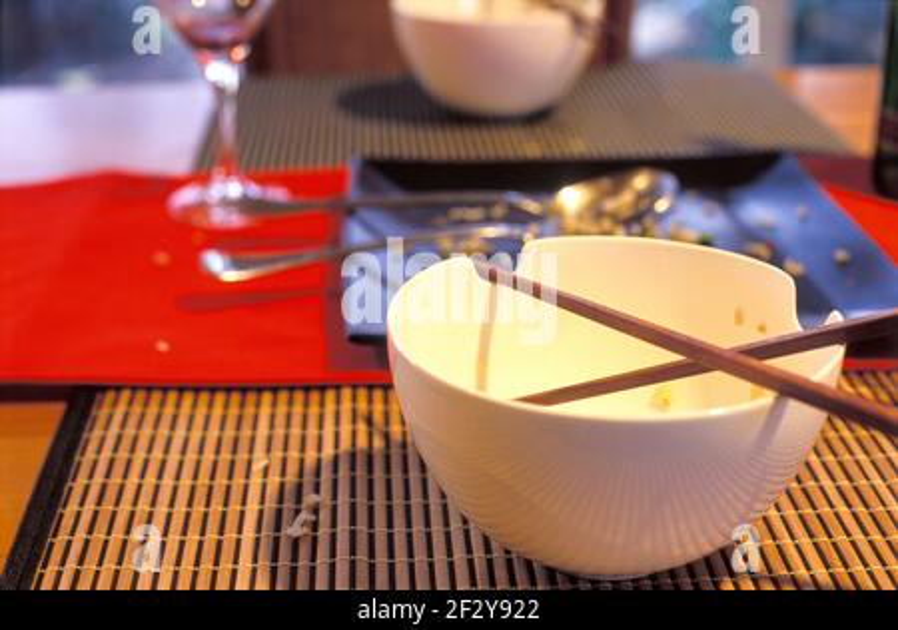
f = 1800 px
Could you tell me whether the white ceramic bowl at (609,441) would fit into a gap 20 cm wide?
Yes.
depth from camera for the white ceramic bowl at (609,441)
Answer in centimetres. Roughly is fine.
58 cm.
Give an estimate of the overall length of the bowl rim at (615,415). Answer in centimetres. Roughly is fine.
14 cm.
